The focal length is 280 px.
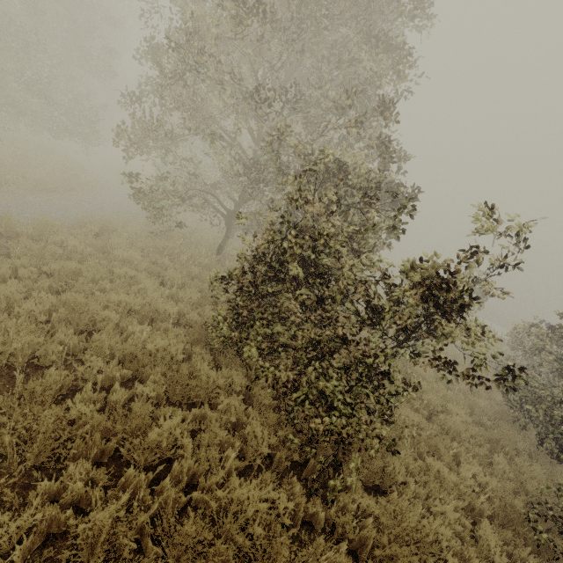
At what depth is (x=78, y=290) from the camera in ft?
20.2

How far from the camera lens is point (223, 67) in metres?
7.60

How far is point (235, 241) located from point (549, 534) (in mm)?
15617

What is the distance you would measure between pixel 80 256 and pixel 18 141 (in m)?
17.0

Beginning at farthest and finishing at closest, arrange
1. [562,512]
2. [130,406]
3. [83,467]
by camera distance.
[562,512], [130,406], [83,467]

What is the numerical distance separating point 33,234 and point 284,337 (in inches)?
331

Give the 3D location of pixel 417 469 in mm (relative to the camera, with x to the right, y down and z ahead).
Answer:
(2452, 3388, 5078)

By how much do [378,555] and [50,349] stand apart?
5497 mm

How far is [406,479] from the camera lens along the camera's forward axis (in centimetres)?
479

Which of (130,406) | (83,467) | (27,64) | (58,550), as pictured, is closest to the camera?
(58,550)

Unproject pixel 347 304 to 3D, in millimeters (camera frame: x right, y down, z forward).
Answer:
(907, 318, 3844)

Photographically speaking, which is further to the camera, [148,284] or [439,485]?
[148,284]

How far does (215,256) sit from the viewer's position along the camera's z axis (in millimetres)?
11680

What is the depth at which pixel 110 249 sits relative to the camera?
8.69 meters

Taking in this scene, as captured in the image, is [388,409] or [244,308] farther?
[244,308]

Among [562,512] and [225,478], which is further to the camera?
[562,512]

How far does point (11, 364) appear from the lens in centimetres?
425

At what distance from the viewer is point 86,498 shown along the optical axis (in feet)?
9.85

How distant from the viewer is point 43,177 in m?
12.5

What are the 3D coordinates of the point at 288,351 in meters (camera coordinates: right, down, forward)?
(0.11, 1.05, 4.25)

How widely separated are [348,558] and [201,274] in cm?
825

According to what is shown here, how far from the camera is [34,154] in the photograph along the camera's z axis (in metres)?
15.9

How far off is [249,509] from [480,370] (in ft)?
9.88
